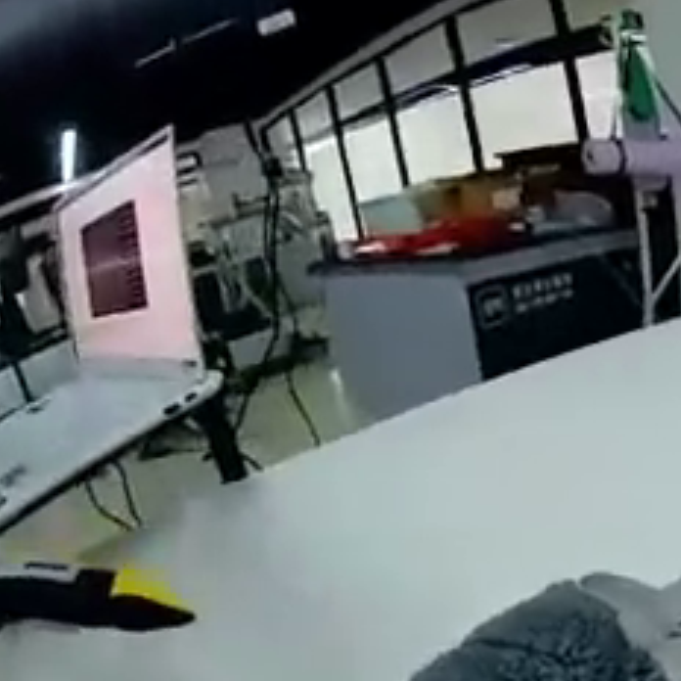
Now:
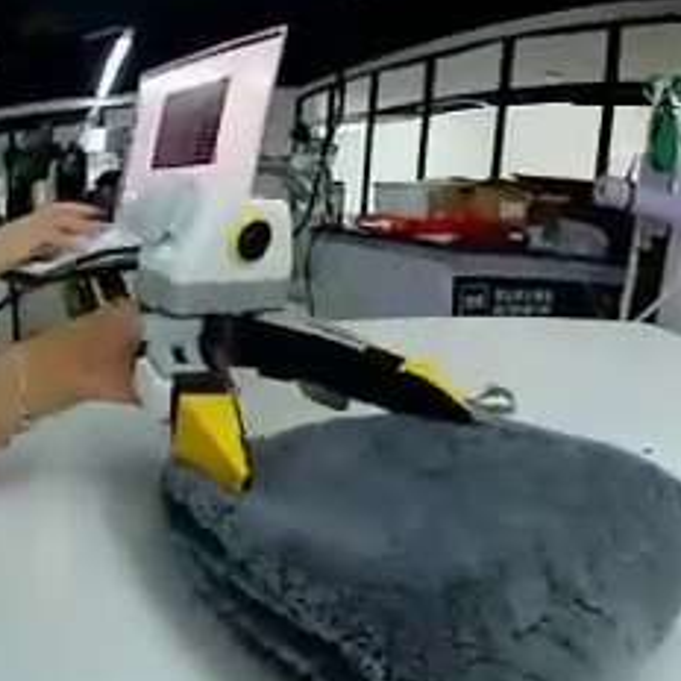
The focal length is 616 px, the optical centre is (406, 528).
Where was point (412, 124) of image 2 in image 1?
[381, 127]
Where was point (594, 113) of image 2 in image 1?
[557, 71]
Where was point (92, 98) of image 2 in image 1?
[59, 184]
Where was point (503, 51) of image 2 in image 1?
[446, 31]
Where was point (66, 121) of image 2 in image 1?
[36, 216]
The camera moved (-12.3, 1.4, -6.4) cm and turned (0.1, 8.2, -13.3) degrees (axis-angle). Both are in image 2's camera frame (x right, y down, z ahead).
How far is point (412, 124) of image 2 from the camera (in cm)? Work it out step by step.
Same point in image 1: (381, 127)
Lens distortion: too large to triangulate
Estimated depth ≈ 423.2 cm
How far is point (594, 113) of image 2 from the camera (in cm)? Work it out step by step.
Same point in image 1: (557, 71)
Lens distortion: too large to triangulate
Estimated depth ≈ 285.6 cm
